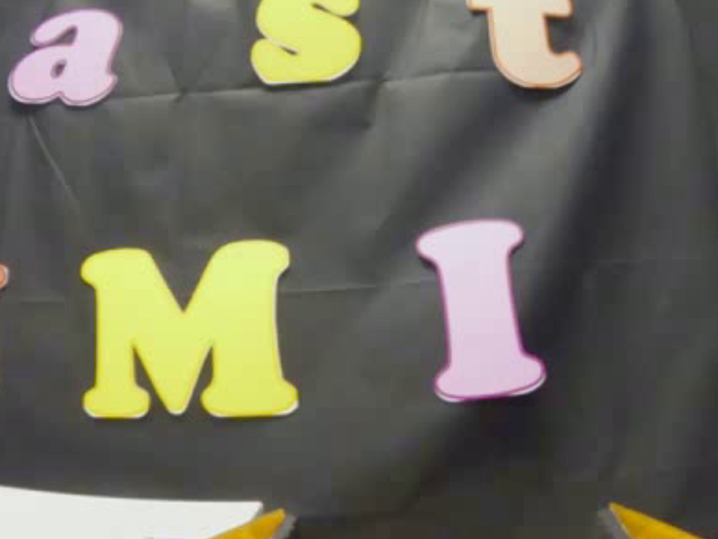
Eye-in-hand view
If I drew a straight line from the surface at 687,36 to the surface at 137,519, how long would it be? In cm, please.
126.6 centimetres.
If I drew a straight line from the surface at 335,434 to the surface at 441,165, how long would it be? In cm, please.
49.4 centimetres.
If I drew a straight line from the surface at 60,265 to the surface at 369,191, how long would it be? In cm, please.
53.0 centimetres.
Need depth of the surface at 137,519 from the camera. In cm, please.
62.6 centimetres.
How far does the camera sit from the surface at 60,265? In cm, please.
89.5 centimetres.
